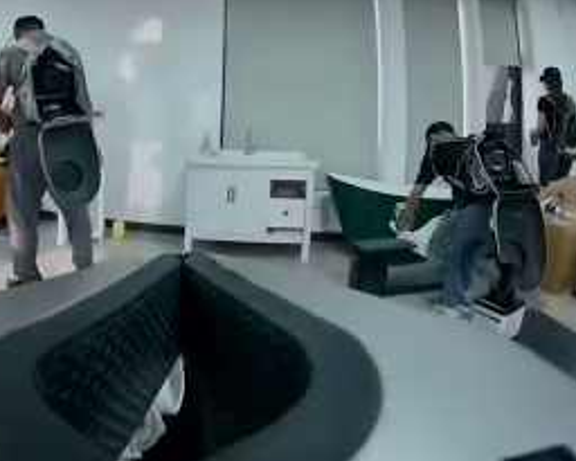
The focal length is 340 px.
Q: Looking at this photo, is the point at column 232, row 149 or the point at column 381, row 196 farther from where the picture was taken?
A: The point at column 232, row 149 is the farther one.
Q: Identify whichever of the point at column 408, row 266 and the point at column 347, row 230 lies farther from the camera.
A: Looks like the point at column 347, row 230.
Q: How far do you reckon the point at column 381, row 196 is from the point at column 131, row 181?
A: The distance is about 6.9 feet.
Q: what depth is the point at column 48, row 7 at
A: That's 7.4 feet.
